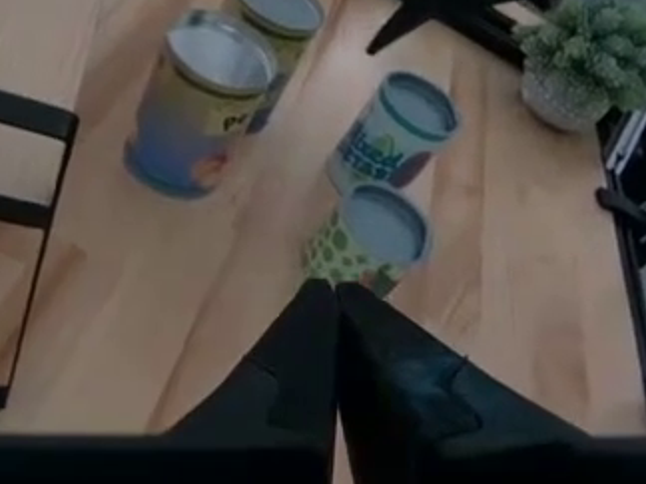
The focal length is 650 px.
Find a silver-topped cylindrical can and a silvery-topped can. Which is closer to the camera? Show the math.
Silver-topped cylindrical can: at (214, 66), depth ≈ 35.8 cm
Silvery-topped can: at (405, 124), depth ≈ 43.5 cm
Depths: 35.8 < 43.5
Closer to the camera: silver-topped cylindrical can
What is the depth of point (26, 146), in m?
0.205
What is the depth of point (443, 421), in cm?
6.2
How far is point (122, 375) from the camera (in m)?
0.330
